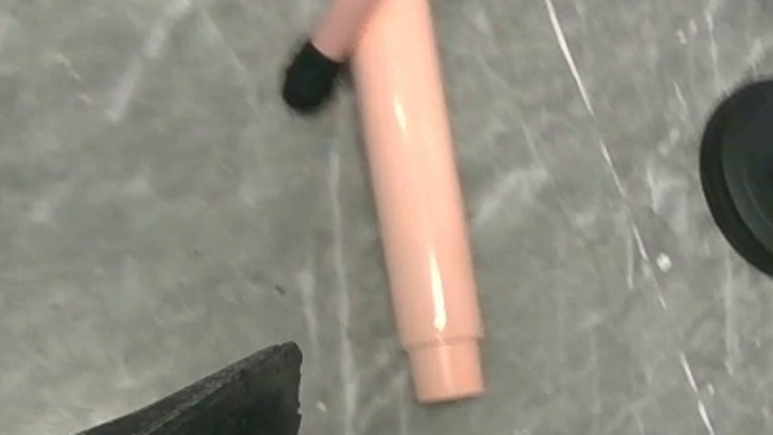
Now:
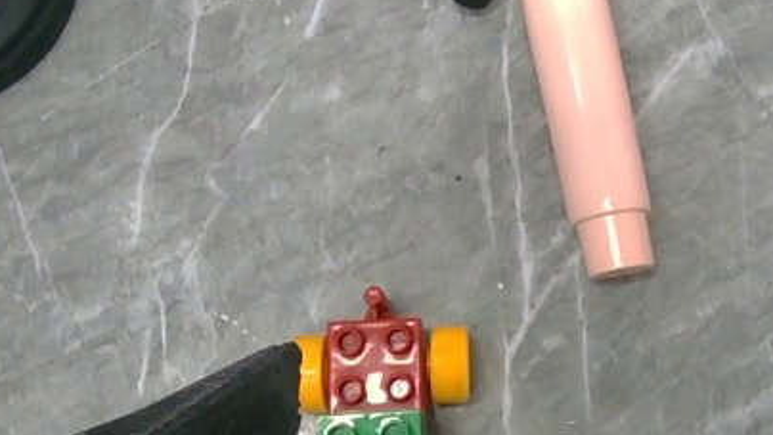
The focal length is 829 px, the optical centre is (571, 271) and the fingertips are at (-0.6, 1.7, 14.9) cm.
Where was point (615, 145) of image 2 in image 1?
[452, 268]
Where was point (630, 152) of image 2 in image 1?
[466, 276]
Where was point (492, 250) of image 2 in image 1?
[314, 368]
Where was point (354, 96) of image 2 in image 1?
[165, 192]
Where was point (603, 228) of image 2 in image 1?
[437, 354]
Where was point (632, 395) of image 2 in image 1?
out of view
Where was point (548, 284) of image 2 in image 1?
[372, 406]
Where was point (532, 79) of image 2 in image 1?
[365, 191]
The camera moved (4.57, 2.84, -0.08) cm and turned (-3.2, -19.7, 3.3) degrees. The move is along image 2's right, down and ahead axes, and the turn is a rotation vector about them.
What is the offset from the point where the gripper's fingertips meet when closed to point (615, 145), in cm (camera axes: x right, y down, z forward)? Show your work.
Same point in image 1: (452, 268)
Lens distortion: small
Corrected for the turn = (452, 268) rotated by (3.2, 19.7, -3.3) degrees = (739, 220)
Disparity in x = 739 − 615 = 124 px
Pixels from centre = 739 − 571 = 168 px
Depth = (focal length × move right − pixels from centre × move ahead) ÷ disparity = (829 × 4.57 − 168 × (-0.08)) ÷ 124 = (3788.53 − (-13.44)) ÷ 124 = 3801.97 ÷ 124 = 30.7 cm
Right of the camera = (x − centre x) × depth ÷ focal length = (615 − 571) × 30.7 ÷ 829 = 1.6 cm
Down from the camera = (y − centre y) × depth ÷ focal length = (145 − 271) × 30.7 ÷ 829 = -4.7 cm
Offset = (right, down, depth) − fingertips = (1.6, -4.7, 30.7) − (-0.6, 1.7, 14.9) = (2.2, -6.4, 15.8) cm
Would the fingertips close on that exact spot? no
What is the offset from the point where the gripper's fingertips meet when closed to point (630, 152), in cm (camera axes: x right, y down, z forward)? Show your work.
Same point in image 1: (466, 276)
Lens distortion: small
Corrected for the turn = (466, 276) rotated by (3.2, 19.7, -3.3) degrees = (754, 227)
Disparity in x = 754 − 630 = 124 px
Pixels from centre = 754 − 571 = 183 px
Depth = (focal length × move right − pixels from centre × move ahead) ÷ disparity = (829 × 4.57 − 183 × (-0.08)) ÷ 124 = (3788.53 − (-14.64)) ÷ 124 = 3803.17 ÷ 124 = 30.7 cm
Right of the camera = (x − centre x) × depth ÷ focal length = (630 − 571) × 30.7 ÷ 829 = 2.2 cm
Down from the camera = (y − centre y) × depth ÷ focal length = (152 − 271) × 30.7 ÷ 829 = -4.4 cm
Offset = (right, down, depth) − fingertips = (2.2, -4.4, 30.7) − (-0.6, 1.7, 14.9) = (2.8, -6.1, 15.8) cm
Would the fingertips close on that exact spot? no
